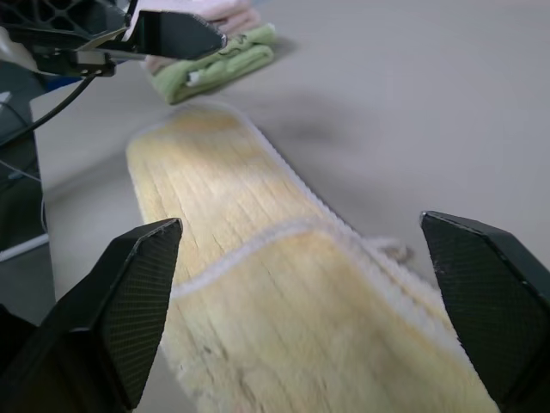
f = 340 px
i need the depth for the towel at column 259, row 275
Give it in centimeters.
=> about 20 centimeters
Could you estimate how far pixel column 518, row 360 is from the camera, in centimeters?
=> about 6 centimeters
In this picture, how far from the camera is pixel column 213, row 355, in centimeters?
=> about 17 centimeters
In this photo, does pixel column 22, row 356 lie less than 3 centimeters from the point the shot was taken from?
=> no
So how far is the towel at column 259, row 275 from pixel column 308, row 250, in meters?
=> about 0.03 meters
